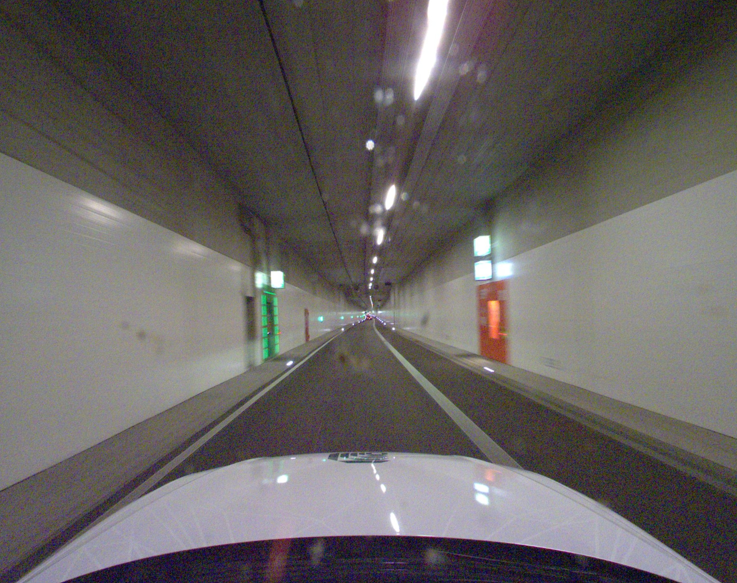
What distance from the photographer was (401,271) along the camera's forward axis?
2948 cm

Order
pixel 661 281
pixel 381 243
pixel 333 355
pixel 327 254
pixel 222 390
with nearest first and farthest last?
pixel 661 281, pixel 222 390, pixel 333 355, pixel 381 243, pixel 327 254

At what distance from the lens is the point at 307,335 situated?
2186 cm

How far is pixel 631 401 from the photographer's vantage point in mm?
5895

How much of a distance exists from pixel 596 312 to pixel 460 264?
8758 mm

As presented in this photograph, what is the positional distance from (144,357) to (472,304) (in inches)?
450

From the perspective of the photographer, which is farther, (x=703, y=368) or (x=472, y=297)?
(x=472, y=297)

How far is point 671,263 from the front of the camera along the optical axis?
204 inches

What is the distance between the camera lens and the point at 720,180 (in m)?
4.52

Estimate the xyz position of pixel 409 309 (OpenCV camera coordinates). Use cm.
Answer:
(359, 164, 3254)

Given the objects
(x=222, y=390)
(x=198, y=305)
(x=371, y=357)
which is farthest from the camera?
(x=371, y=357)

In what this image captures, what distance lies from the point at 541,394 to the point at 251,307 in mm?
8376

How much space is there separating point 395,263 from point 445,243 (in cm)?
709

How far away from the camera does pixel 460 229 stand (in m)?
15.5

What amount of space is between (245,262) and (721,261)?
9.73 m

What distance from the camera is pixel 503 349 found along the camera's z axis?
36.3ft

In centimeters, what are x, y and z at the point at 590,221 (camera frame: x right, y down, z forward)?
(401, -123, 688)

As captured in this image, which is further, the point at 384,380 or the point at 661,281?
the point at 384,380

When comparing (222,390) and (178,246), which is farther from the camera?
(222,390)

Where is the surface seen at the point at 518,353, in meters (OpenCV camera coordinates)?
(4.07, 1.69, 10.05)

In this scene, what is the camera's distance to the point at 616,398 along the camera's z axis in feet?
20.4

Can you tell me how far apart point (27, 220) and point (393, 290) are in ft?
160

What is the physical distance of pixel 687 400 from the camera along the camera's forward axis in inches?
193
